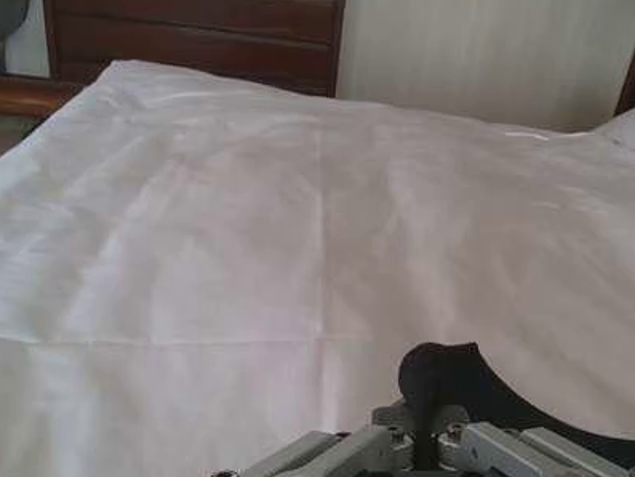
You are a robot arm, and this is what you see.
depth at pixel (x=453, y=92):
3.22 m
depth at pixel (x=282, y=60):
2.66 m
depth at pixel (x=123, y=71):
1.23 m
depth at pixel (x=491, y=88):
3.22 m
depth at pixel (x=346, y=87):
3.20 m
